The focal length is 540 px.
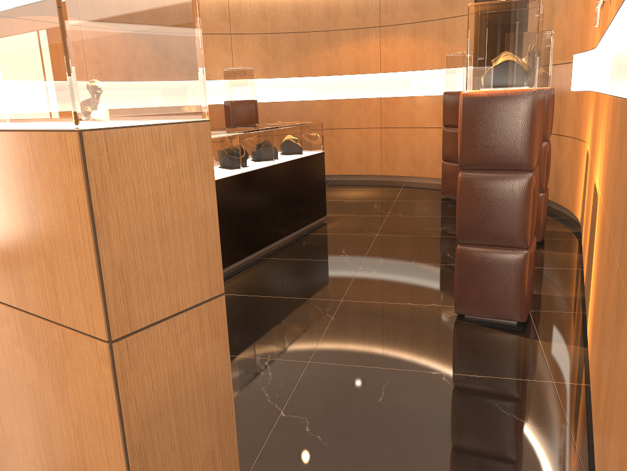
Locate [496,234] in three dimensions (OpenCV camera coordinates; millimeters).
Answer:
(1161, -6, 3436)

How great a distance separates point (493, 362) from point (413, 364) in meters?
0.45

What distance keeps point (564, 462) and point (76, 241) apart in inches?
81.7

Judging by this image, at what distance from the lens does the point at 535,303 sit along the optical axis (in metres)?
3.90

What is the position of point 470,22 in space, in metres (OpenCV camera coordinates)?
(0.94, -1.27, 3.24)

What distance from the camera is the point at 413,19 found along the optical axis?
8769mm

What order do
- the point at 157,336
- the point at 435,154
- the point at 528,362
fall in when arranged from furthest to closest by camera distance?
the point at 435,154 → the point at 528,362 → the point at 157,336

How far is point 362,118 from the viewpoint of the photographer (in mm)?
9587

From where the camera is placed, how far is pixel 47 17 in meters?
1.19

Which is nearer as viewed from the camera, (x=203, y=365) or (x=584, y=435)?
(x=203, y=365)

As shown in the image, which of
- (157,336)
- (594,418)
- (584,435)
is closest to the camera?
(157,336)

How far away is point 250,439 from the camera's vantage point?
8.14 ft

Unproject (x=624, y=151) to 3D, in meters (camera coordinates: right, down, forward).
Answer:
(1.05, -0.28, 1.83)

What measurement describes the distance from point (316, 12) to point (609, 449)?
8.93m

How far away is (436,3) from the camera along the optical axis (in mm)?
8461

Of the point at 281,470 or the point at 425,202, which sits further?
the point at 425,202

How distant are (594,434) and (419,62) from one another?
7.64 meters

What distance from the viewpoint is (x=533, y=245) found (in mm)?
3531

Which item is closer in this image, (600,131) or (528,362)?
(528,362)

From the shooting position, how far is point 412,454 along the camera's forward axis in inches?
91.7

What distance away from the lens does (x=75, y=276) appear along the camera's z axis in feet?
4.46

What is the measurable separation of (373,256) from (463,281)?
166cm

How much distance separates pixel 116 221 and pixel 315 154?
17.1ft
